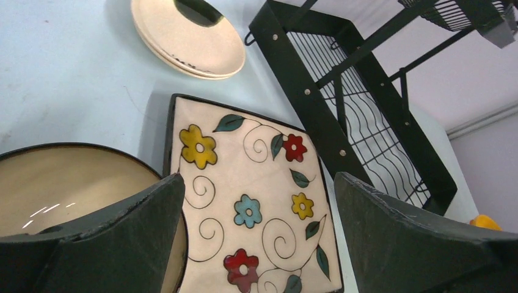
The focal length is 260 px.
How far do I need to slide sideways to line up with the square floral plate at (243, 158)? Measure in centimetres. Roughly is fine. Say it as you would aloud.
left by two centimetres

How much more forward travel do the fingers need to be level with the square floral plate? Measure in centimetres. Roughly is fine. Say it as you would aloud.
ten centimetres

